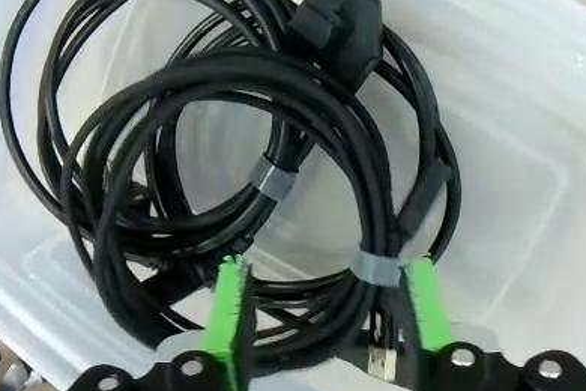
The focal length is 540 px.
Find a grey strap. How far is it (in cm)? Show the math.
Position in the image: (275, 181)
Edge pixels: (252, 169), (291, 190)
Apparent span = sqrt((291 - 252)^2 + (190 - 169)^2) = 44 px
Actual span ≈ 1.8 cm
Depth = focal length * actual span / apparent span = 540 * 1.8 / 44 = 22.1 cm
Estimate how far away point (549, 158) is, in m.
0.239
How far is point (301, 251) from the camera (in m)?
0.273
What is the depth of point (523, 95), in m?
0.236
